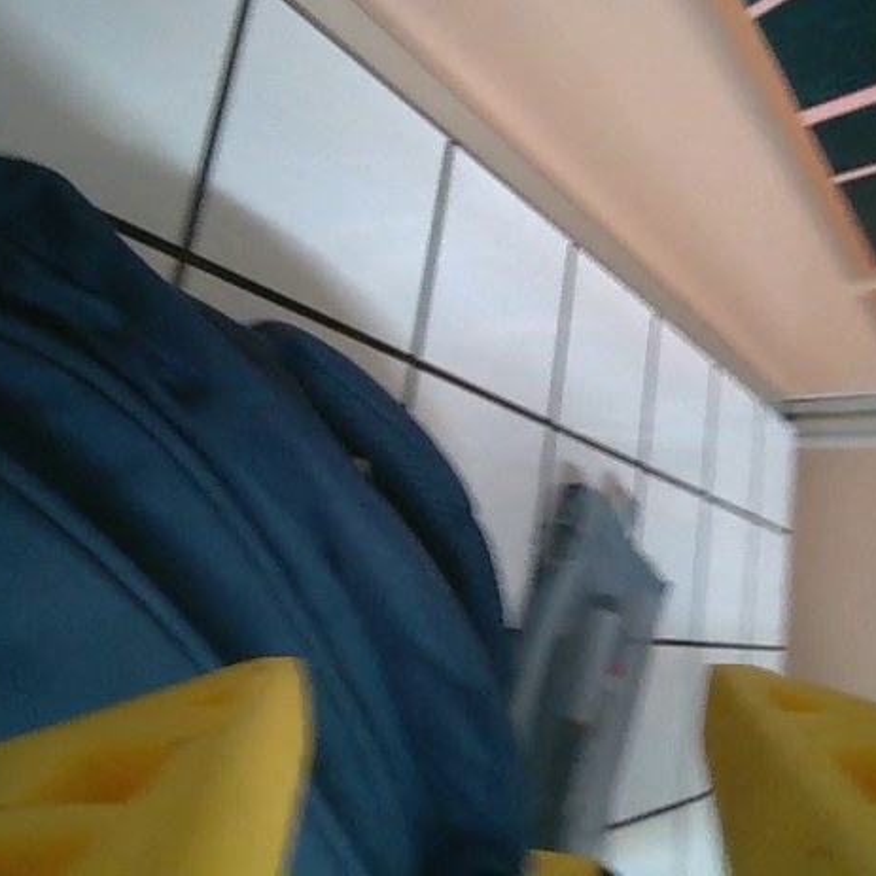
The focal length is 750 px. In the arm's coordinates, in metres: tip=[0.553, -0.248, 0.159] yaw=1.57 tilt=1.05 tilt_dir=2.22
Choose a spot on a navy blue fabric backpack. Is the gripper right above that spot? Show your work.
Navy blue fabric backpack: at (135, 508)
Where the gripper would land: (145, 627)
Gap right in the picture ≈ -0.003 m
Gap up in the picture ≈ 0.023 m
Picture right, in the arm's axes = (cos(yaw), sin(yaw)) = (cos(1.57), sin(1.57)) = (0.001, 1.000)
Picture up, in the arm's axes = (-sin(yaw), cos(yaw)) = (-1.000, 0.001)
Move = gap right × picture right + gap up × picture up = -0.003 × (0.001, 1.000) + 0.023 × (-1.000, 0.001) = (-0.023, -0.003) m
Goal = tip + move = (0.553, -0.248) + (-0.023, -0.003) = (0.530, -0.251) m
Distance to move = √((-0.023)² + (-0.003)²) = 0.023 m
Lined up (within 0.02 m)? 0.023 ≥ 0.02, so no
